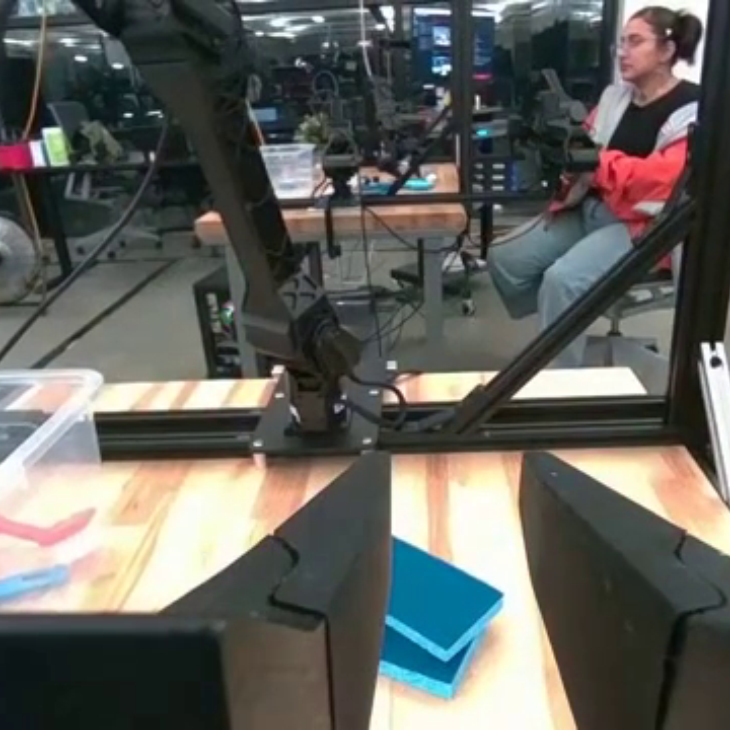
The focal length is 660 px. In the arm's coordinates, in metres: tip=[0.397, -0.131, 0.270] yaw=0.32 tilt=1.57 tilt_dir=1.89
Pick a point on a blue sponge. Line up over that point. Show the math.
Blue sponge: at (443, 607)
Going straight down, the gripper lands: below the picture
Gap right in the picture ≈ 0.000 m
Gap up in the picture ≈ 0.251 m
Picture right, in the arm's axes = (cos(yaw), sin(yaw)) = (cos(0.32), sin(0.32)) = (0.949, 0.315)
Picture up, in the arm's axes = (-sin(yaw), cos(yaw)) = (-0.315, 0.949)
Move = gap right · picture right + gap up · picture up = 0.000 · (0.949, 0.315) + 0.251 · (-0.315, 0.949) = (-0.079, 0.238) m
New position = tip + move = (0.397, -0.131) + (-0.079, 0.238) = (0.318, 0.107) m
Distance to move = √((-0.079)² + 0.238²) = 0.251 m
Lined up before the move (within 0.02 m)? 0.251 ≥ 0.02, so no
